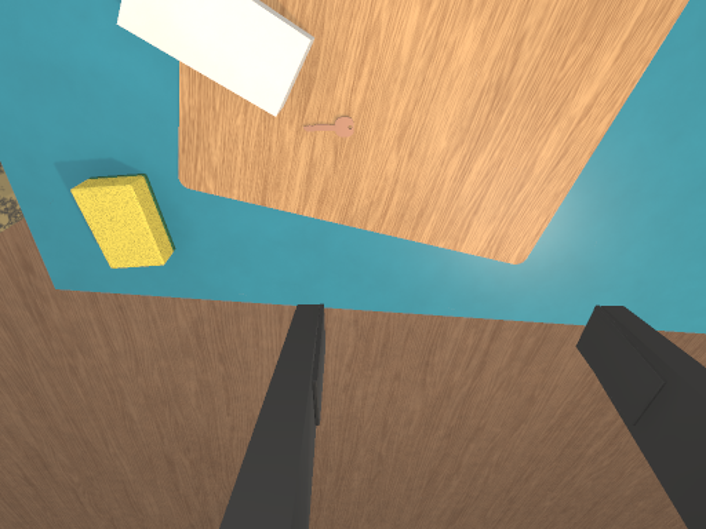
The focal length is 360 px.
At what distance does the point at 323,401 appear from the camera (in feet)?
5.764

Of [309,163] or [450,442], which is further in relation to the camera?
[450,442]

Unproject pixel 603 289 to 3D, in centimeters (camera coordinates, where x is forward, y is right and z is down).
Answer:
(48.5, 33.3, 3.4)

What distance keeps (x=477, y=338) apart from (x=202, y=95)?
1.453 meters

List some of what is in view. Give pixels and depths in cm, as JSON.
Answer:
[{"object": "block", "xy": [225, 43], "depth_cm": 27.8}, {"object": "sponge", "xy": [124, 219], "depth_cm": 37.6}, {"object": "key", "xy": [337, 127], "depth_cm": 35.8}]

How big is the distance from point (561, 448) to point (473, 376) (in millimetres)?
865

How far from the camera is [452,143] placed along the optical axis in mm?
373

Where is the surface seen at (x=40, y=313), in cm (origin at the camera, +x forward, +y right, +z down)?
(142.0, -121.8, 19.1)

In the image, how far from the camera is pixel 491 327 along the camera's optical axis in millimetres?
1509

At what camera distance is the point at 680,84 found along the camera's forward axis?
13.71 inches

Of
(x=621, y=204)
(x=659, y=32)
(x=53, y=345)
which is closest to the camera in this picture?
(x=659, y=32)

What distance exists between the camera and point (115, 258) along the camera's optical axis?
401 millimetres

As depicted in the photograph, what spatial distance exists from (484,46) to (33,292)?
1702mm

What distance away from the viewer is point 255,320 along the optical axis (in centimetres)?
146.2

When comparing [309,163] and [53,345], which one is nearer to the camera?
[309,163]

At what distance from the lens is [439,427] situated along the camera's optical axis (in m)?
1.896

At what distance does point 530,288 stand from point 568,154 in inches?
6.99

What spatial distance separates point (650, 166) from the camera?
39.2 centimetres
